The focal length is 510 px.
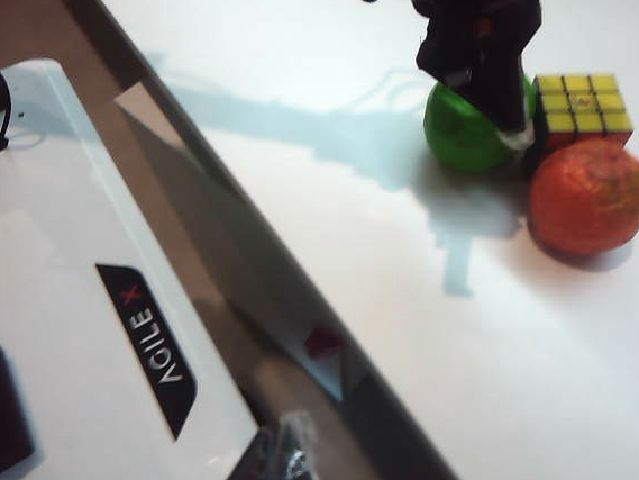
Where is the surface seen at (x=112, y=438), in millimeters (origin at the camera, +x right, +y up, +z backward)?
(-128, -123, -320)

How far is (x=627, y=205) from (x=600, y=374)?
107 mm

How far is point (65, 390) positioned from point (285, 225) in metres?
0.185

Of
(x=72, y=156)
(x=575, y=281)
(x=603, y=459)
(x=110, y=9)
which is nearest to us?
(x=603, y=459)

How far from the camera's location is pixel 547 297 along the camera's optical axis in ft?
1.146

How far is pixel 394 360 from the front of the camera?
33.4 cm

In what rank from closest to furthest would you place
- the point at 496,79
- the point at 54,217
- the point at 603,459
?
the point at 496,79 → the point at 603,459 → the point at 54,217

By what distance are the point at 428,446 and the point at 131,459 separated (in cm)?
18.0

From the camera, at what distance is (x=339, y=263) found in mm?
372

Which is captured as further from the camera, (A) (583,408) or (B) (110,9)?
(B) (110,9)

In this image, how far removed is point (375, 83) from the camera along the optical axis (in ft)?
1.526

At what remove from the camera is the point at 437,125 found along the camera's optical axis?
0.369 meters

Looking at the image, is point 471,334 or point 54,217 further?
point 54,217

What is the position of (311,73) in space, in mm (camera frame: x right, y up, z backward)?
(-7, 155, -477)

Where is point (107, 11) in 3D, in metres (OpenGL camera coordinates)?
(-0.226, 0.243, -0.548)

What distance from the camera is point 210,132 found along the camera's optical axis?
0.446 meters

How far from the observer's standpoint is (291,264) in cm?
38.3

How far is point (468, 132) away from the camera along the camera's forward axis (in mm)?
354

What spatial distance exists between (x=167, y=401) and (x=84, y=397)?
2.14 inches

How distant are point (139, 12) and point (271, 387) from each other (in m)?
0.770

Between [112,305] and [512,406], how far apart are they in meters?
0.278

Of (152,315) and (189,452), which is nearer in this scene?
(189,452)

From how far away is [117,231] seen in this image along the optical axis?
40.5 centimetres
